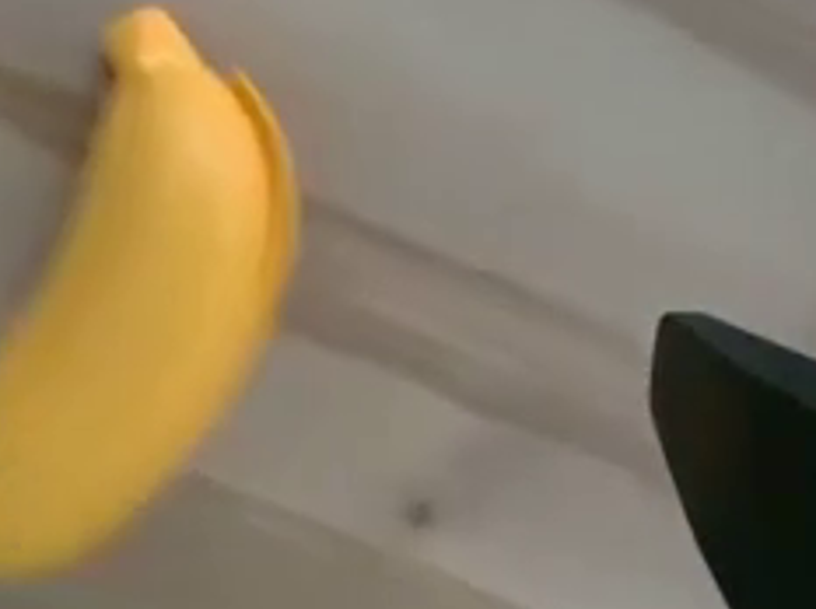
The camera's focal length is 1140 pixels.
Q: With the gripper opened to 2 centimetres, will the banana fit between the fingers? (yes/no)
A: No
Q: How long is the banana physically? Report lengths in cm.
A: 8.4 centimetres
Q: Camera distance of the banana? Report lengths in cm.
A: 17.7 centimetres
